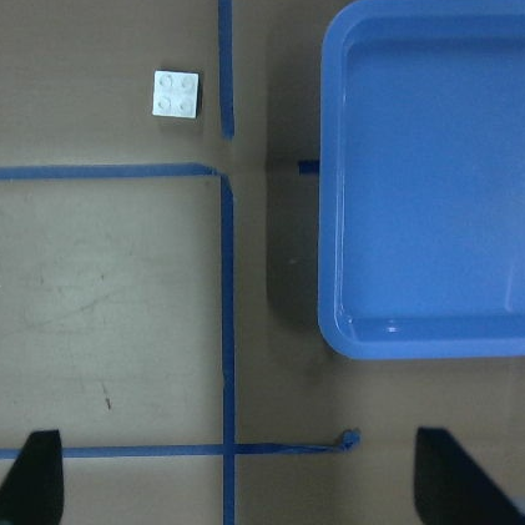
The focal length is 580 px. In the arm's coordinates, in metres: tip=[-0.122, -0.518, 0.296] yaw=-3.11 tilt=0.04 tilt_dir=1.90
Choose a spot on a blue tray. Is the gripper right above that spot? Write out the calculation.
Blue tray: at (455, 253)
Spot straight below the gripper: (210, 242)
Gap right in the picture ≈ 0.197 m
Gap up in the picture ≈ -0.012 m
Picture right, in the arm's axes = (cos(yaw), sin(yaw)) = (cos(-3.11), sin(-3.11)) = (-1.000, -0.032)
Picture up, in the arm's axes = (-sin(yaw), cos(yaw)) = (0.032, -1.000)
Move = gap right * picture right + gap up * picture up = 0.197 * (-1.000, -0.032) + (-0.012) * (0.032, -1.000) = (-0.197, 0.006) m
Goal = tip + move = (-0.122, -0.518) + (-0.197, 0.006) = (-0.319, -0.512) m
Length of the move = sqrt((-0.197)^2 + 0.006^2) = 0.197 m
Lined up (within 0.02 m)? 0.197 >= 0.02, so no
